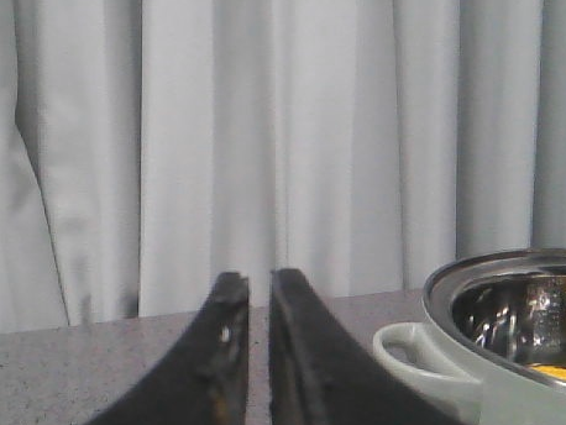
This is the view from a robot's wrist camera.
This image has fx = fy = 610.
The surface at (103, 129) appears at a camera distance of 25 inches.
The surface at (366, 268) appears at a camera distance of 30 inches.
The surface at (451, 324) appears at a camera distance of 14 inches.
